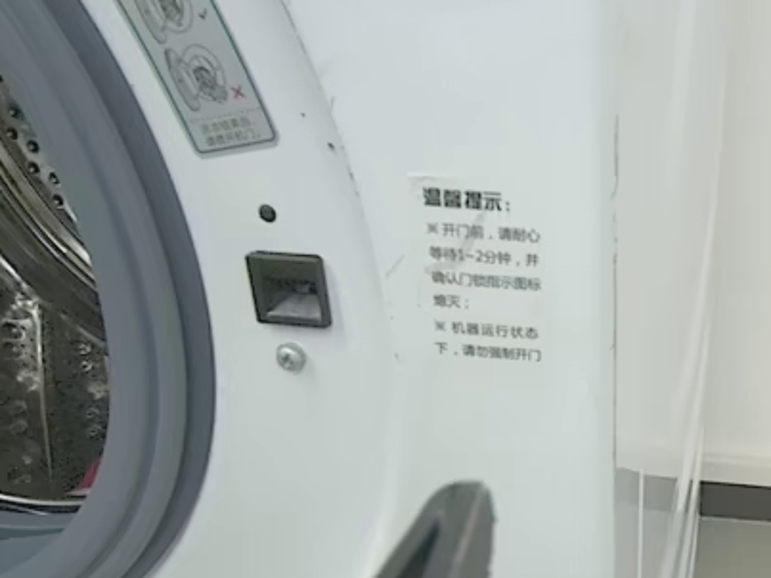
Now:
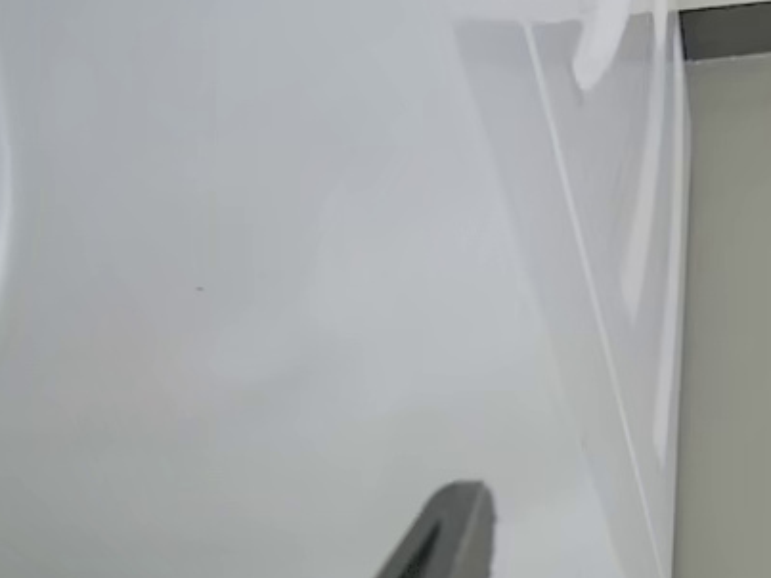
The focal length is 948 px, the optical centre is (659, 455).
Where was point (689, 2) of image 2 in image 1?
[709, 476]
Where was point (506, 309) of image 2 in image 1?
out of view
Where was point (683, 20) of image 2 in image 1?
[702, 488]
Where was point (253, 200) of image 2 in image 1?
out of view
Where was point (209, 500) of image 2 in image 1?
out of view
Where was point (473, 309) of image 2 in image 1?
out of view
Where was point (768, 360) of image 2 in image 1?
out of view
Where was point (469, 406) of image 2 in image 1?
out of view
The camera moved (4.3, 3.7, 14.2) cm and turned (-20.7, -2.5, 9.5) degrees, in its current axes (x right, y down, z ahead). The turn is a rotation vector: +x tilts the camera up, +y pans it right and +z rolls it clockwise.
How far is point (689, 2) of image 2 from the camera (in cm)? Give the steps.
Same point in image 1: (709, 476)
Lens distortion: small
With the camera's turn undone = (709, 476) rotated by (20.7, 2.5, -9.5) degrees = (728, 109)
Shift in y = 109 - 2 = 107 px
Pixels from centre = 109 - 455 = -346 px
Depth = (focal length * move down - pixels from centre * move ahead) / shift = (948 * 3.7 - (-346) * 14.2) / 107 = (3507.6 - (-4913.2)) / 107 = 8420.8 / 107 = 78.7 cm
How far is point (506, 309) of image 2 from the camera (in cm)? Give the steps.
Same point in image 1: out of view, so can't triangulate
Depth ≈ 24.0 cm
